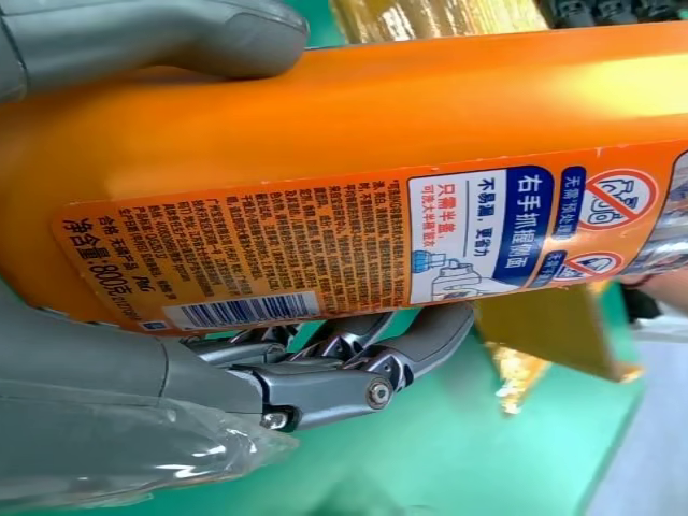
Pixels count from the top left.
### What distance separates the surface at [147, 177] from the camera? Use a full sentence.
From the viewpoint of this photo, the surface at [147, 177] is 8.9 cm away.

### what is distance between the surface at [521, 144] and the surface at [309, 149]
Use a full sentence.
Going straight from the surface at [521, 144] to the surface at [309, 149] covers 4.1 cm.

### Camera-to-surface at [318, 151] range? Use a full sentence.
The estimated depth of the surface at [318, 151] from the camera is 9.1 cm.

### how far away is the surface at [119, 152] from the camera in this shot
Use a full sentence.
The surface at [119, 152] sits 8.8 cm from the camera.

### How far back from the lens is the surface at [309, 149]? Use a full sentence.
The surface at [309, 149] is at a depth of 9.1 cm.

### how far away is the surface at [73, 168] from the camera in this shot
Use a full sentence.
Along the camera's viewing axis, the surface at [73, 168] is 8.9 cm out.

### Is the separation between the surface at [82, 165] and the camera under 4 cm?
No.

### Distance from the surface at [318, 151] to the surface at [147, 177]? Use a full sentence.
The straight-line distance between the surface at [147, 177] and the surface at [318, 151] is 3.2 cm.

